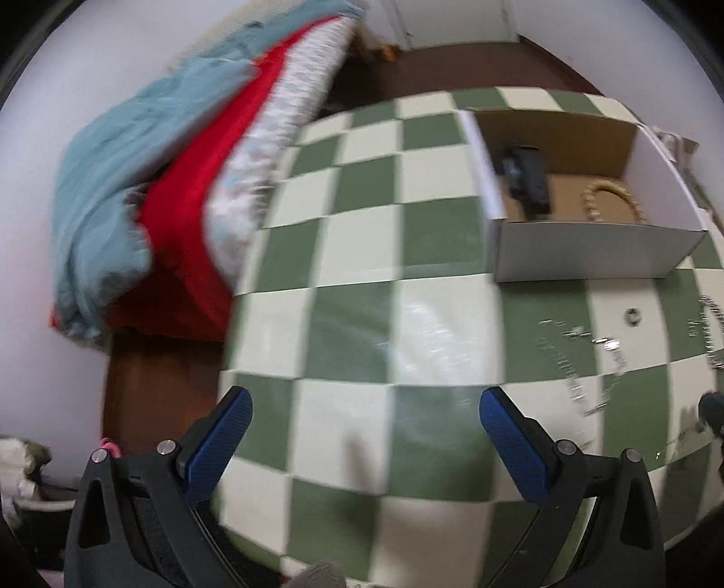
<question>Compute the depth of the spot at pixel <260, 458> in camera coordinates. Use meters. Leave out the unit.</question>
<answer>0.197</answer>
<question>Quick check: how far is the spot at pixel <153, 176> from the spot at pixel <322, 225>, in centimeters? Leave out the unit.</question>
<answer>49.1</answer>
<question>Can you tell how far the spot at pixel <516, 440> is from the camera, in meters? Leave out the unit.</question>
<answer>0.075</answer>
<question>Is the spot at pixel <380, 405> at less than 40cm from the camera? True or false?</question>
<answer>true</answer>
